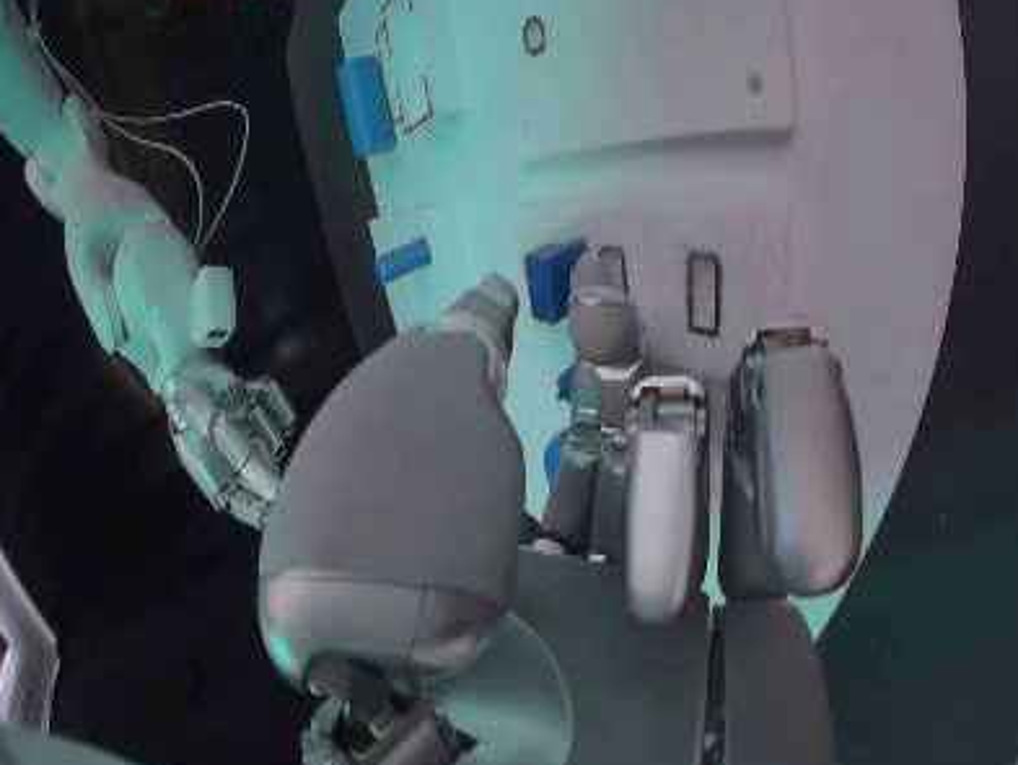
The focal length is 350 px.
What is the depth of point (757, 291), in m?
0.095
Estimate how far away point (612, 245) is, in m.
0.132
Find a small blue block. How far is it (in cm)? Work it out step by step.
Pixel: (361, 81)
Edges: (355, 57), (375, 151)
Apparent span = √((375 - 355)² + (151 - 57)²) = 96 px
Physical span ≈ 6.3 cm
Depth = focal length × physical span / apparent span = 350 × 6.3 / 96 = 23.0 cm
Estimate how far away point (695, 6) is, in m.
0.076
